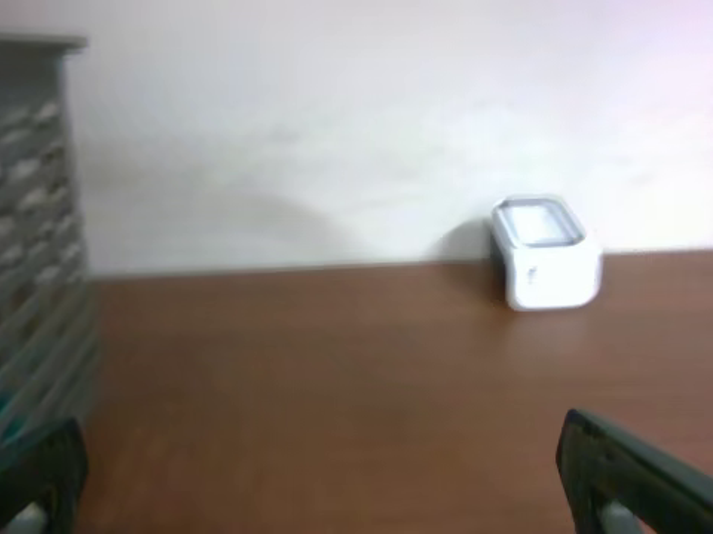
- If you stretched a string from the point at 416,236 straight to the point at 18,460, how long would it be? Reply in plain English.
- roughly 0.598 meters
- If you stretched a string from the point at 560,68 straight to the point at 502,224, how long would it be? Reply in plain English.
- roughly 0.197 meters
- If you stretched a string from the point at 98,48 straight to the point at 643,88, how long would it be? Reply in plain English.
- roughly 0.639 meters
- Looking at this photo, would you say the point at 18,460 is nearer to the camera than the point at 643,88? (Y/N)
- Y
